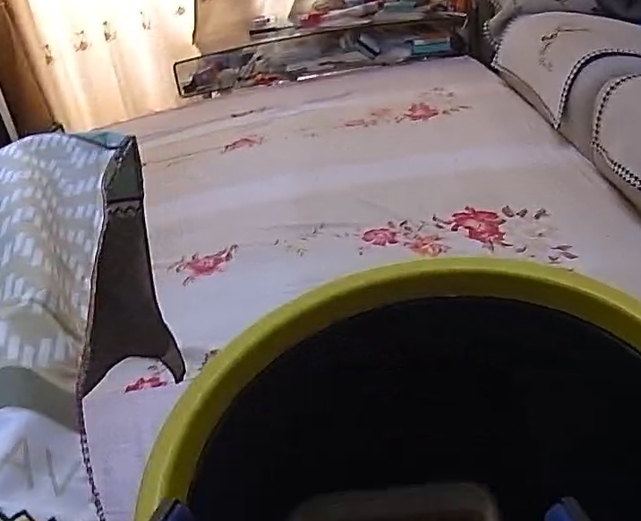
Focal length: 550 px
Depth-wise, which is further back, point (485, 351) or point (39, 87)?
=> Given point (485, 351) and point (39, 87), the farther one from the lens is point (39, 87).
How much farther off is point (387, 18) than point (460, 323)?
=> The offset in depth of point (387, 18) relative to point (460, 323) is 196.2 centimeters.
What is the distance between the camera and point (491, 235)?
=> The distance between the lens and point (491, 235) is 107.2 centimeters.
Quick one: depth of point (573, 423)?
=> In this image, the depth of point (573, 423) is roughly 23.3 centimeters.
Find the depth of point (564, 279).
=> Looking through the camera, point (564, 279) is about 23.2 centimeters away.
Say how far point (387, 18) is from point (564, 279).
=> As the crow flies, point (387, 18) to point (564, 279) is 225.5 centimeters.
